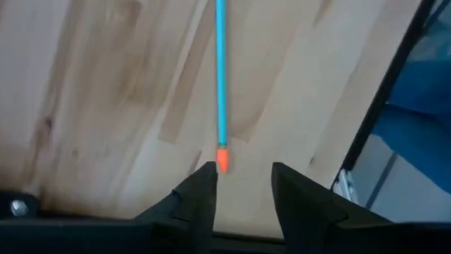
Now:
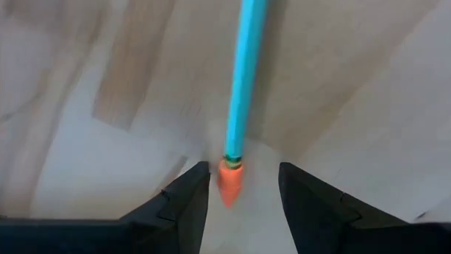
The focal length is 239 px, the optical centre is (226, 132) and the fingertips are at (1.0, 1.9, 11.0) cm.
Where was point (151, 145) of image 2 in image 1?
[184, 149]
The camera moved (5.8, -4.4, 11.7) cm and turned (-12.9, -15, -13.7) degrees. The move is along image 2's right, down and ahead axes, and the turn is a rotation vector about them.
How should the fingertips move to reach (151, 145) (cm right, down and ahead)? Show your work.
In image 1: (184, 149)
Lens distortion: small
With the camera's turn undone = (184, 149) rotated by (12.9, 15, 13.7) degrees = (250, 92)
Parallax in x = 250 − 151 = 99 px
Pixels from centre = 250 − 226 = 24 px
Depth = (focal length × move right − pixels from centre × move ahead) ÷ parallax = (239 × 5.8 − 24 × 11.7) ÷ 99 = (1386.2 − 280.8) ÷ 99 = 1105.4 ÷ 99 = 11.2 cm
Right of the camera = (x − centre x) × depth ÷ focal length = (151 − 226) × 11.2 ÷ 239 = -3.5 cm
Down from the camera = (y − centre y) × depth ÷ focal length = (145 − 132) × 11.2 ÷ 239 = 0.6 cm
From the fingertips = (right, down, depth) − fingertips = (-3.5, 0.6, 11.2) − (1.0, 1.9, 11.0) = (-4.5, -1.3, 0.2) cm
Would the fingertips close on that exact spot? maybe
